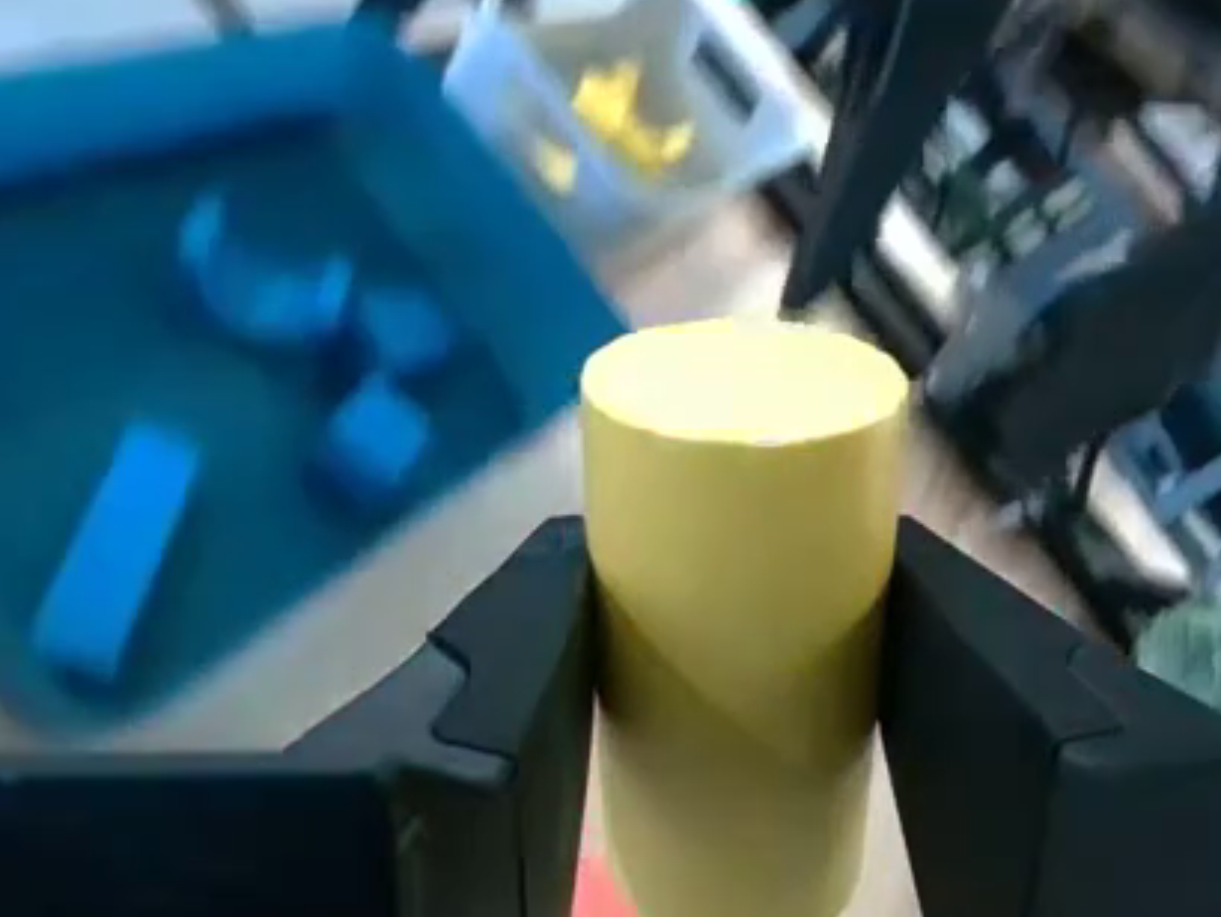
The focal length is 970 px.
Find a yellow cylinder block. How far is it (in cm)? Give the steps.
Pixel: (740, 409)
Edges: (603, 625), (880, 625)
Size in the image = 880 − 603 = 277 px
Actual size ≈ 2.6 cm
Distance = focal length × actual size / size in the image = 970 × 2.6 / 277 = 9.1 cm
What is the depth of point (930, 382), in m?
0.666
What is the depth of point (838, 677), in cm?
8.9
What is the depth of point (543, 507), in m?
0.422
